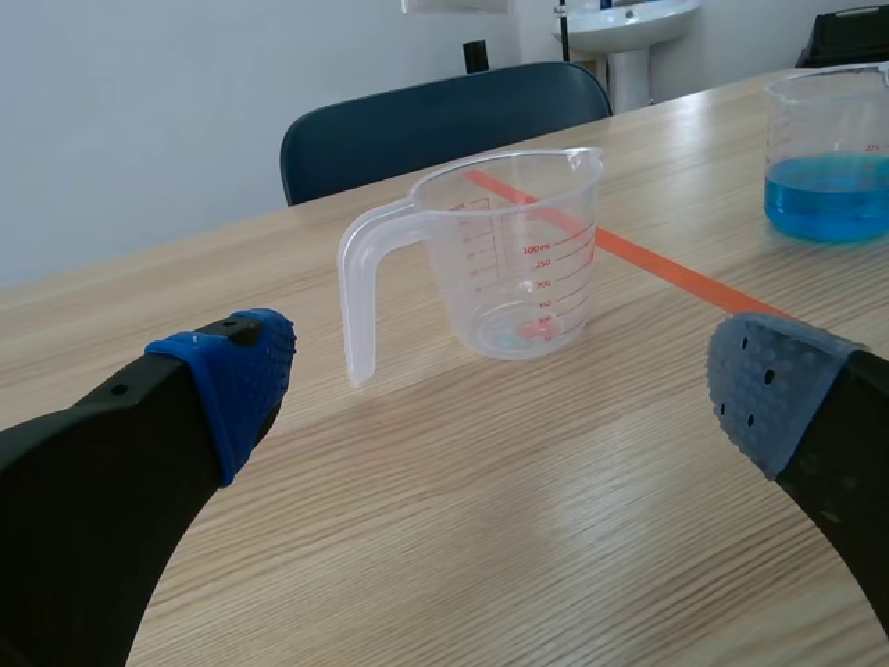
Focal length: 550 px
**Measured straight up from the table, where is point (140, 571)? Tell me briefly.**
Its height is 10.7 cm.

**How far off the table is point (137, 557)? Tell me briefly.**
It's 11.0 cm up.

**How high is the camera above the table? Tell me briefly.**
The camera is at 16.7 cm.

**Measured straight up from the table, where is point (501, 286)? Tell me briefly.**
It's 5.0 cm up.

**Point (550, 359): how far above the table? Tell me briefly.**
Its height is 0.0 cm.

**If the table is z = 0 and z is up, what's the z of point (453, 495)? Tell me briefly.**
It's 0.0 cm up.

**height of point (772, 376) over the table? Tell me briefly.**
It's 10.5 cm up.

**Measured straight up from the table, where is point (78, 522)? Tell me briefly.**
Its height is 12.2 cm.

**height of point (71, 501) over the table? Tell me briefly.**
It's 12.5 cm up.

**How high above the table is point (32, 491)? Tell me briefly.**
Its height is 13.0 cm.

